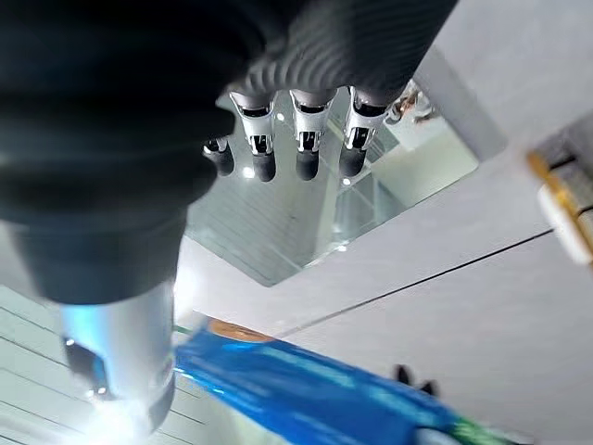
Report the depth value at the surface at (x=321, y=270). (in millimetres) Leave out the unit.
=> 821
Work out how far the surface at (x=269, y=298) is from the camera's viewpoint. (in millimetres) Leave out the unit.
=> 925
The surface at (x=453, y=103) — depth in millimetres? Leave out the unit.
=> 454
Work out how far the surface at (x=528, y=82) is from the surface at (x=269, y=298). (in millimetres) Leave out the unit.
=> 766
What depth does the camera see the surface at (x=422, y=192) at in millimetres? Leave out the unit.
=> 560
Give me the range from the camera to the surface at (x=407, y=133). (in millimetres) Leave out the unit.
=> 496
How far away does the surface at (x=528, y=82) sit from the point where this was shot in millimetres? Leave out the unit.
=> 409
